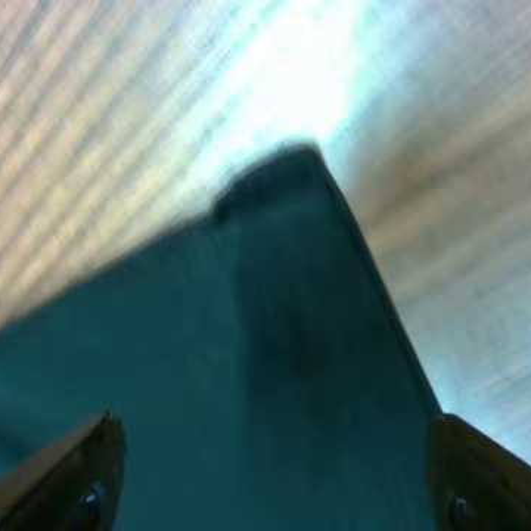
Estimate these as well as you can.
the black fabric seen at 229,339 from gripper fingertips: 75 millimetres
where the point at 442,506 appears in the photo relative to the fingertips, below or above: below
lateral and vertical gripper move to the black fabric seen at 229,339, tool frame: left by 16 millimetres, down by 23 millimetres
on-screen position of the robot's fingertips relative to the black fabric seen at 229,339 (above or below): below
